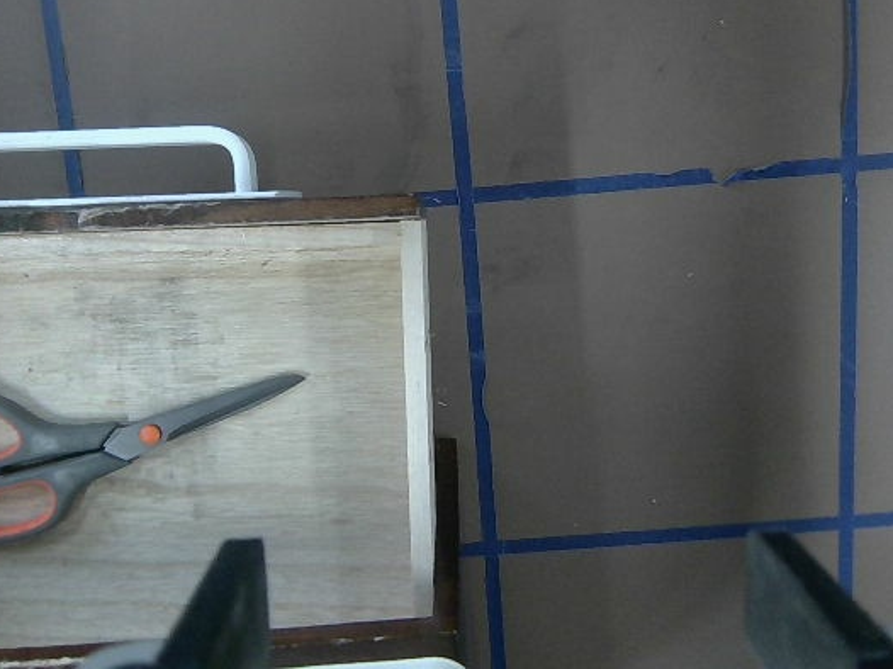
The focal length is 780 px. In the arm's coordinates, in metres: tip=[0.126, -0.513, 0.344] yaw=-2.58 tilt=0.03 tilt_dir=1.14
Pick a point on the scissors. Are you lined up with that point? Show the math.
Scissors: at (43, 464)
Spot straight below the gripper: (477, 290)
Gap right in the image: about -0.217 m
Gap up in the image: about -0.064 m
Image right, in the arm's axes = (cos(yaw), sin(yaw)) = (cos(-2.58), sin(-2.58)) = (-0.846, -0.533)
Image up, in the arm's axes = (-sin(yaw), cos(yaw)) = (0.533, -0.846)
Move = gap right * image right + gap up * image up = -0.217 * (-0.846, -0.533) + (-0.064) * (0.533, -0.846) = (0.149, 0.170) m
Target = tip + move = (0.126, -0.513) + (0.149, 0.170) = (0.275, -0.343) m
Length of the move = sqrt(0.149^2 + 0.170^2) = 0.226 m
Lined up (within 0.02 m)? 0.226 >= 0.02, so no
